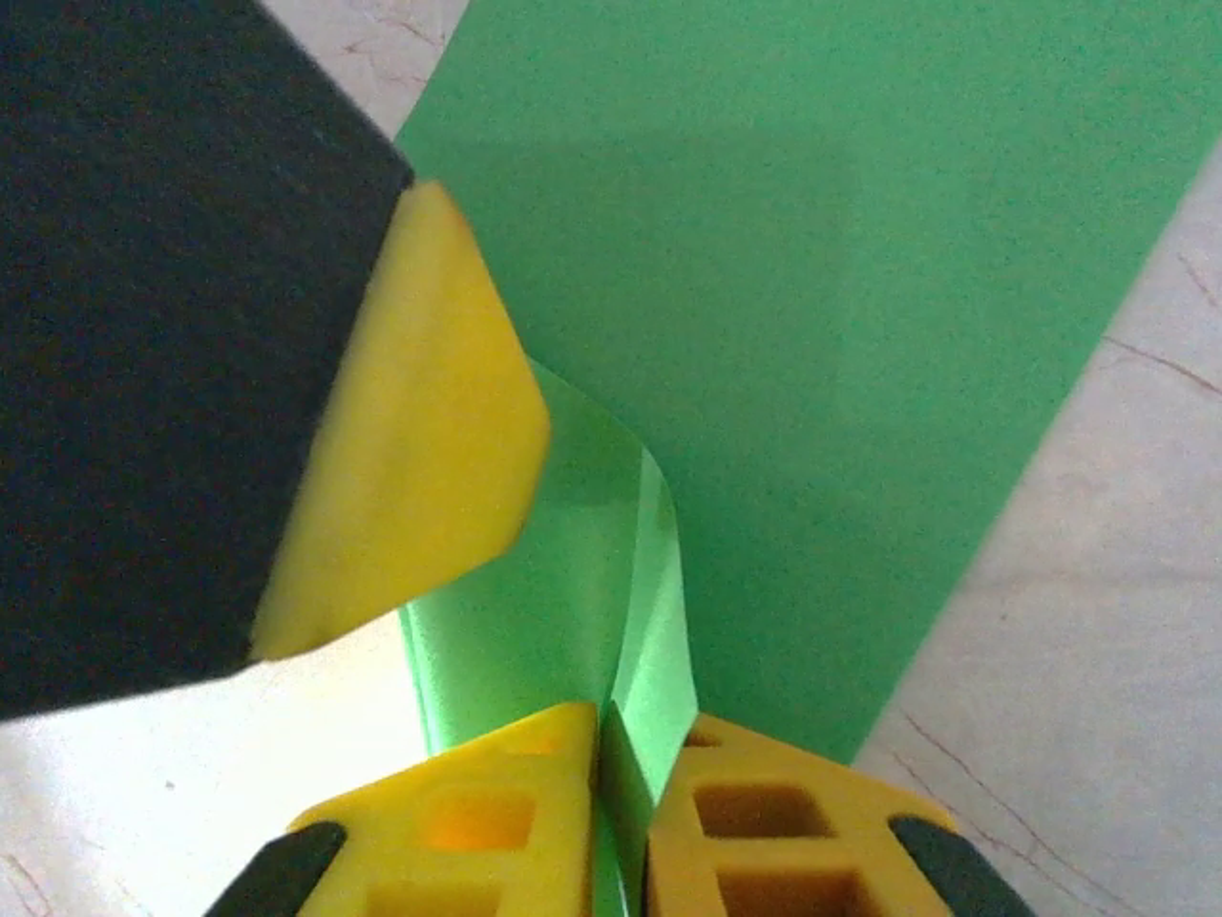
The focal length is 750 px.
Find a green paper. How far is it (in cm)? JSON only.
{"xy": [829, 239], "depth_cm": 9.3}
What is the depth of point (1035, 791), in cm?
8.1
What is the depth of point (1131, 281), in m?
0.08
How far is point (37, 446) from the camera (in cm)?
3.9
